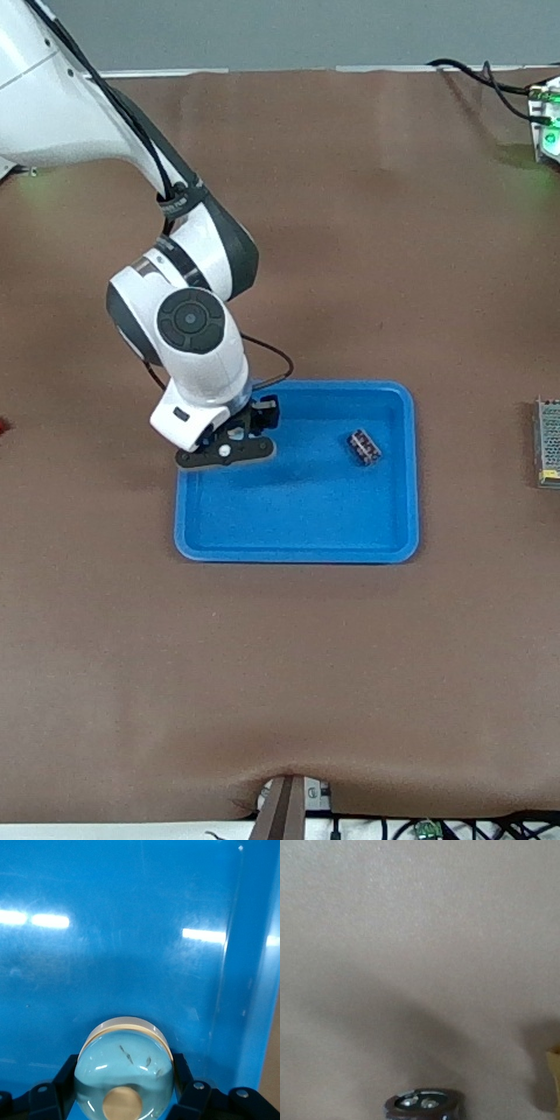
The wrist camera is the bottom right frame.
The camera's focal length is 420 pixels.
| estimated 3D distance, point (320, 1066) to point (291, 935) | 6 centimeters. |
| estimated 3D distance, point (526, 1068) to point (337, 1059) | 8 centimeters. |
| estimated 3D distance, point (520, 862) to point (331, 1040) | 11 centimeters. |
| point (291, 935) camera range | 18 centimeters. |
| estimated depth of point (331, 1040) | 18 centimeters. |
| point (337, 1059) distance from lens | 18 centimeters. |
